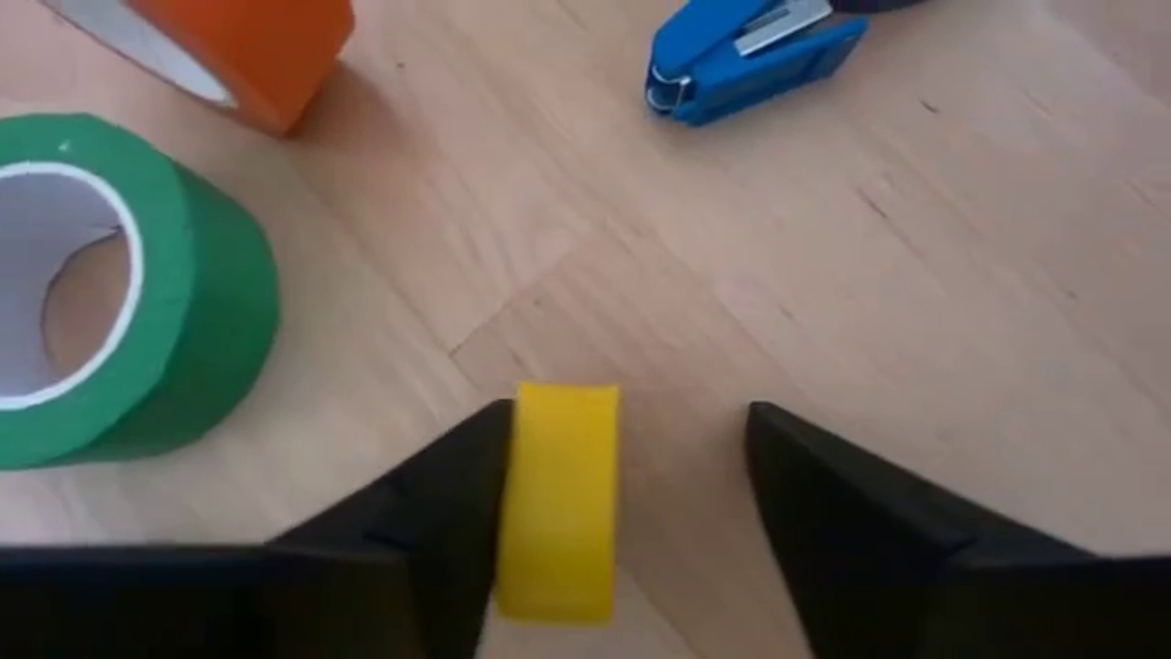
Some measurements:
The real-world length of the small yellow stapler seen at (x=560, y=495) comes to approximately 4 cm.
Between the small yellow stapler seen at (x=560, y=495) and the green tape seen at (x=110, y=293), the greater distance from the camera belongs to the green tape.
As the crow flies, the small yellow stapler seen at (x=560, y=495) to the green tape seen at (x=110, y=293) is 11 cm.
